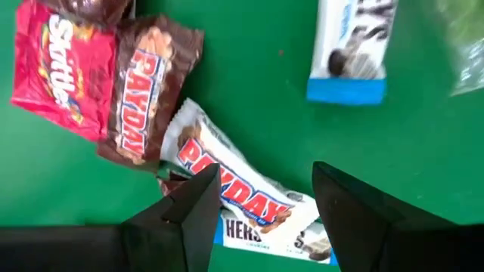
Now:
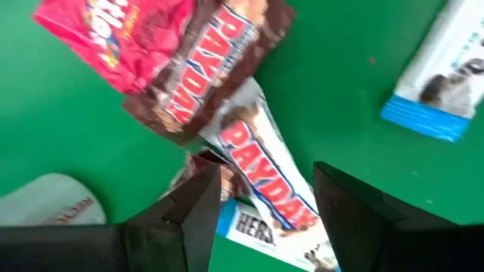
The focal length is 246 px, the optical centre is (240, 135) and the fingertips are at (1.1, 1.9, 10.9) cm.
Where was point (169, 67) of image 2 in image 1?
[113, 112]
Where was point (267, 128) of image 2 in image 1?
[212, 139]
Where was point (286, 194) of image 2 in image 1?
[249, 193]
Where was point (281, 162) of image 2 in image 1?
[233, 166]
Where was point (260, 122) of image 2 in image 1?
[205, 136]
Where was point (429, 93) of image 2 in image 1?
[335, 67]
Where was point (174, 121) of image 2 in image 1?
[134, 155]
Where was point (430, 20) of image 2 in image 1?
[314, 5]
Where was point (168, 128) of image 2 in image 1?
[134, 162]
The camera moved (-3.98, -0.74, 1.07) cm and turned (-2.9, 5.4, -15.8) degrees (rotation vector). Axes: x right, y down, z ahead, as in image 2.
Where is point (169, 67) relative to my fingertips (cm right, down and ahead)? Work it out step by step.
In image 1: (113, 112)
Lens distortion: small
With the camera's turn undone = (113, 112) rotated by (2.9, -5.4, 15.8) degrees = (95, 59)
Disparity in x = 95 - 169 = -74 px
Pixels from centre = 95 - 240 = -145 px
Depth = (focal length * move right - pixels from centre * move ahead) / disparity = (246 * (-3.98) - (-145) * 1.07) / (-74) = (-979.08 - (-155.15)) / (-74) = -823.93 / (-74) = 11.1 cm
Right of the camera = (x - centre x) * depth / focal length = (169 - 240) * 11.1 / 246 = -3.2 cm
Down from the camera = (y - centre y) * depth / focal length = (67 - 135) * 11.1 / 246 = -3.1 cm
From the fingertips = (right, down, depth) - fingertips = (-3.2, -3.1, 11.1) - (1.1, 1.9, 10.9) = (-4.3, -5.0, 0.2) cm
Between the fingers? no
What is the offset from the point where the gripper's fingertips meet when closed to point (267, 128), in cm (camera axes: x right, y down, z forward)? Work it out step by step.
In image 1: (212, 139)
Lens distortion: small
With the camera's turn undone = (212, 139) rotated by (2.9, -5.4, 15.8) degrees = (190, 116)
Disparity in x = 190 - 267 = -77 px
Pixels from centre = 190 - 240 = -50 px
Depth = (focal length * move right - pixels from centre * move ahead) / disparity = (246 * (-3.98) - (-50) * 1.07) / (-77) = (-979.08 - (-53.5)) / (-77) = -925.58 / (-77) = 12.0 cm
Right of the camera = (x - centre x) * depth / focal length = (267 - 240) * 12.0 / 246 = 1.3 cm
Down from the camera = (y - centre y) * depth / focal length = (128 - 135) * 12.0 / 246 = -0.3 cm
From the fingertips = (right, down, depth) - fingertips = (1.3, -0.3, 12.0) - (1.1, 1.9, 10.9) = (0.2, -2.2, 1.1) cm
Between the fingers? no
